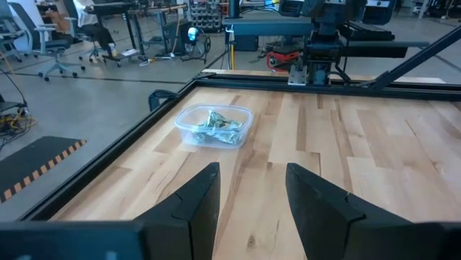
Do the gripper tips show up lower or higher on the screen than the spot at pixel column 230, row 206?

higher

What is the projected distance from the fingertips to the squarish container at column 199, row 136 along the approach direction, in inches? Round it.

~12 inches

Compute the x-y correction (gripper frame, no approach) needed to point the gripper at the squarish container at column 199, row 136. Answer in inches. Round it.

3 inches to the left / 4 inches down

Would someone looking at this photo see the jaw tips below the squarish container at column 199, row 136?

yes

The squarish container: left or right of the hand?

left

